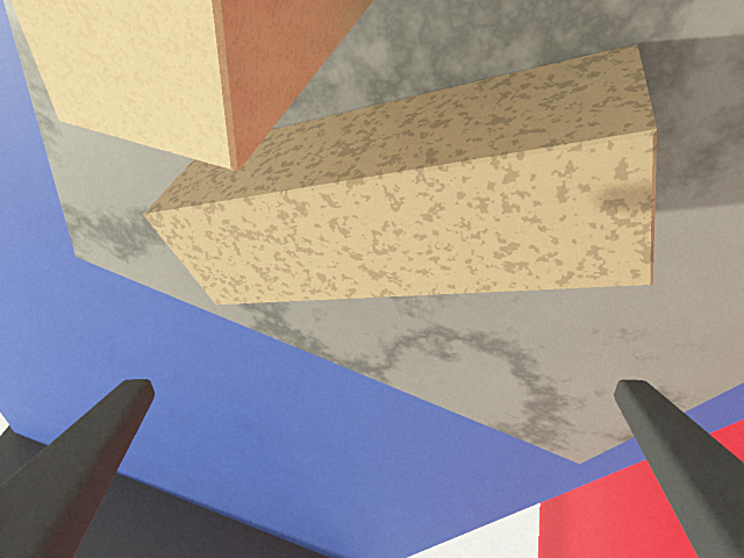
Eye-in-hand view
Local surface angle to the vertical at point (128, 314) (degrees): 90
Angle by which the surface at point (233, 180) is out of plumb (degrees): 0
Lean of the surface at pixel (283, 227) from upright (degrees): 90
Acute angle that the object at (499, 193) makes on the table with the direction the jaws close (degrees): 20
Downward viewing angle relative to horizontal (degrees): 41
